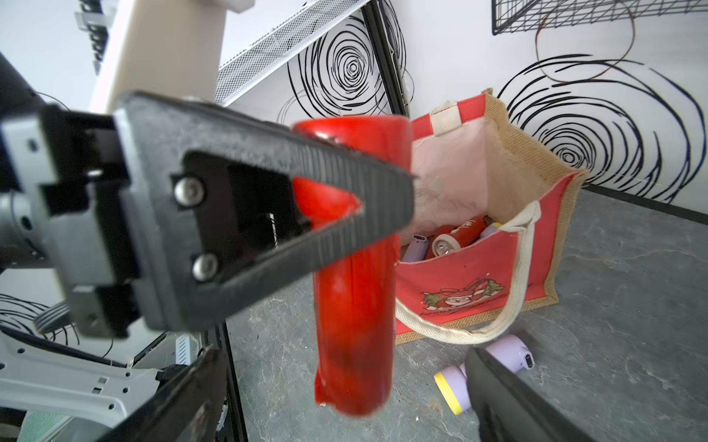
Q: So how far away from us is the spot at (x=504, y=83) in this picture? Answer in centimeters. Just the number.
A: 50.0
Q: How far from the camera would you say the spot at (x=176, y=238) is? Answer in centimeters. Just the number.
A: 6.8
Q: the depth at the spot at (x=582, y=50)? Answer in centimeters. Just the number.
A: 37.8
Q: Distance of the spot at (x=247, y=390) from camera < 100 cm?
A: Yes
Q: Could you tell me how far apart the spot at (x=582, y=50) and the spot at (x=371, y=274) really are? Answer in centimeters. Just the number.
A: 52.6
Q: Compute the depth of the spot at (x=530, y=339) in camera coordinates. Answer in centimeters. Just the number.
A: 34.1
